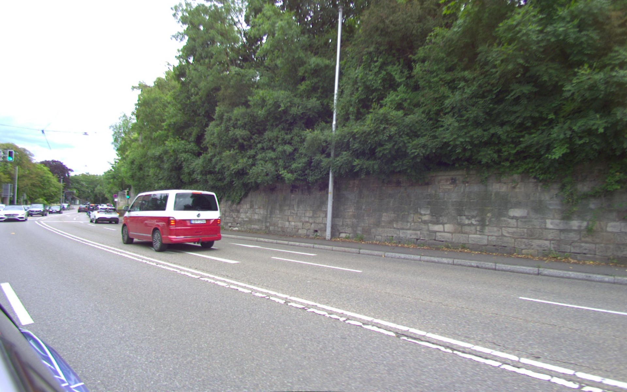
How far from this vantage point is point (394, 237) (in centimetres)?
1166

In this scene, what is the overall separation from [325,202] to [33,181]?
3113 inches

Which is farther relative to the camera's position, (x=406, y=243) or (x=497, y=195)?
(x=406, y=243)

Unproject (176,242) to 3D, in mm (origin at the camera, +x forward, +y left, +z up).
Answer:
(9178, 3712, -1297)

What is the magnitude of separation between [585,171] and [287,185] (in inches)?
397

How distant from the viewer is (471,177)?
33.2ft

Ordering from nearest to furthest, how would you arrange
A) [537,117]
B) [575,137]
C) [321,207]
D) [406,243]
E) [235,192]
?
[575,137] < [537,117] < [406,243] < [321,207] < [235,192]

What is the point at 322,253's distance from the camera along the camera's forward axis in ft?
39.1

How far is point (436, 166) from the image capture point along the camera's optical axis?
432 inches

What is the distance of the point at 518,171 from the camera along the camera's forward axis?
9247 millimetres

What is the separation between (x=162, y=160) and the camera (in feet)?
77.4

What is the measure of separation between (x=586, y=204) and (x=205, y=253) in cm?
1106

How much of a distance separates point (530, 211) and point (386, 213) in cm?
443

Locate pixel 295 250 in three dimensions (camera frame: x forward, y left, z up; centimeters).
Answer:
(1287, 51, -214)

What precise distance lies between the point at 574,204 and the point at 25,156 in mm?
88664

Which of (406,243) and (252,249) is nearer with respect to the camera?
(406,243)

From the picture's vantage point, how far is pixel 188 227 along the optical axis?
9.05 meters

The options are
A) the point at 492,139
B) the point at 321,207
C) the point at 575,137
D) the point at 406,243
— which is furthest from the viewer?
the point at 321,207

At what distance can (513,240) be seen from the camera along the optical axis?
364 inches

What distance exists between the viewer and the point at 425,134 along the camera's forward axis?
10489mm

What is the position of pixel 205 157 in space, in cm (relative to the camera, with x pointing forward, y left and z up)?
(2095, 664, 234)

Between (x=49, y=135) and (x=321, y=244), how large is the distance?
3178cm

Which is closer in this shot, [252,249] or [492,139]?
[492,139]
